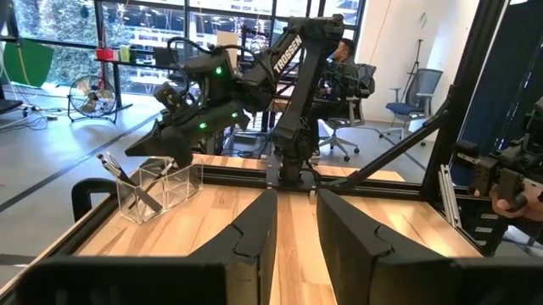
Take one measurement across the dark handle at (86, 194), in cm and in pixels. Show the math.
Actual size ≈ 9.2 cm
Opposite edges: (72, 205), (109, 179)
Size in pixels = √((109 − 72)² + (205 − 179)²) = 45 px
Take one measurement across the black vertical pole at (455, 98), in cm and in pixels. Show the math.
Actual size ≈ 5.1 cm
Opposite edges: (447, 96), (469, 103)
Size in pixels = √((469 − 447)² + (103 − 96)²) = 23 px
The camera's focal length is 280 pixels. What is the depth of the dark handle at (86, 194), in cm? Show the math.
Distance from the camera = focal length × actual size / size in pixels = 280 × 9.2 / 45 = 57.2 cm
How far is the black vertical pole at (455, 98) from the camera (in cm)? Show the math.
Distance from the camera = focal length × actual size / size in pixels = 280 × 5.1 / 23 = 62.1 cm
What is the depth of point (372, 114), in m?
4.167
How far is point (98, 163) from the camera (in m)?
2.552
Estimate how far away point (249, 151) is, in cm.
271.9
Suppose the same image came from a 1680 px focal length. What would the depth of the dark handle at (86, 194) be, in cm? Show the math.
Distance from the camera = focal length × actual size / size in pixels = 1680 × 9.2 / 45 = 343.5 cm
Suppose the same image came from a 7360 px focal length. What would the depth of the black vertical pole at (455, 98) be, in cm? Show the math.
Distance from the camera = focal length × actual size / size in pixels = 7360 × 5.1 / 23 = 1632.0 cm
